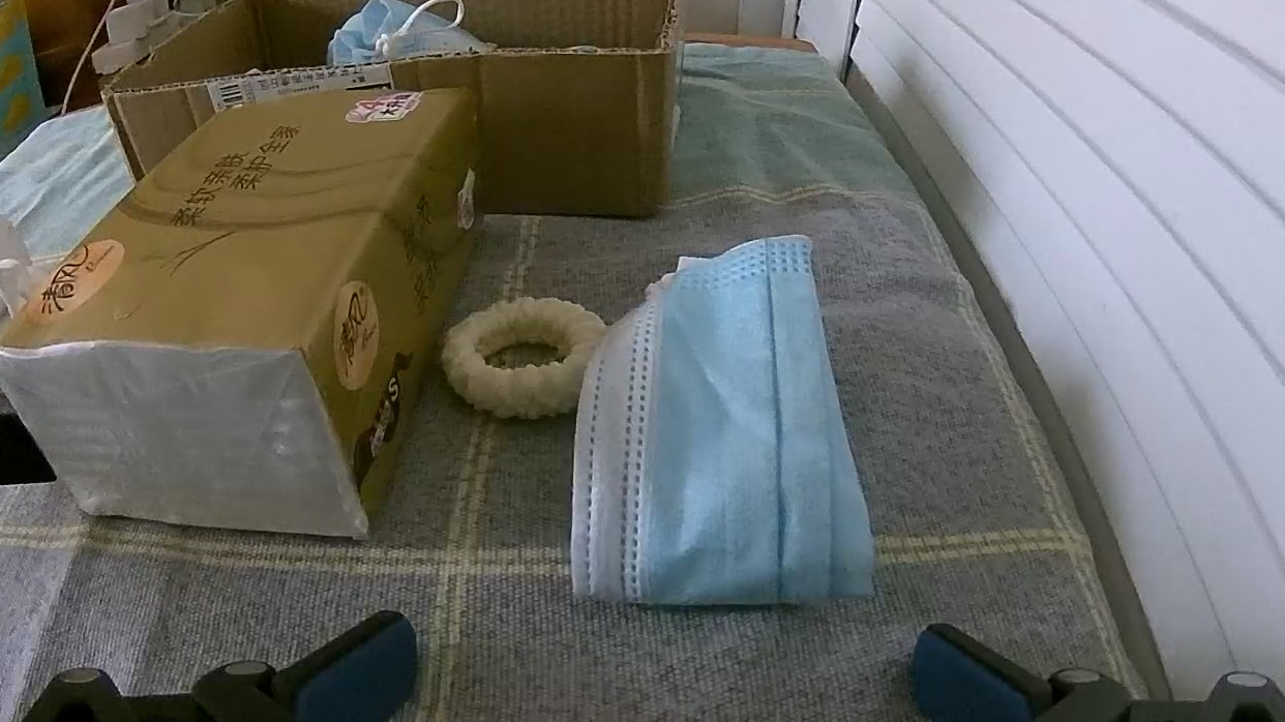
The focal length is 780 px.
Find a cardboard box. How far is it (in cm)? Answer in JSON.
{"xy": [576, 96], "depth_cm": 22.9}
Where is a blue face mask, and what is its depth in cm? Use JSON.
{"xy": [714, 470], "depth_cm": 15.4}
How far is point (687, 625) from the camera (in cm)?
15.7
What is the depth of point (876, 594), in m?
0.16
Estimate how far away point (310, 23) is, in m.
0.32
